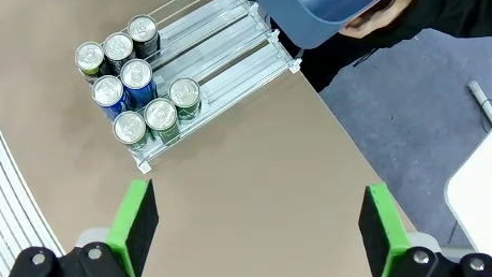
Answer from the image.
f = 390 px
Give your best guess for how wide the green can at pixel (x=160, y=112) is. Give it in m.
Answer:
Roughly 0.049 m.
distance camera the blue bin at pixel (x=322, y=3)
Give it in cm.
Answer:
60.1 cm.
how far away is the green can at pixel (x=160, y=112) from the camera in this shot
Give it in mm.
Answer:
Roughly 595 mm.
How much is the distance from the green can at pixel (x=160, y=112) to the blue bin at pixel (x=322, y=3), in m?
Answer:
Roughly 0.309 m in a straight line.
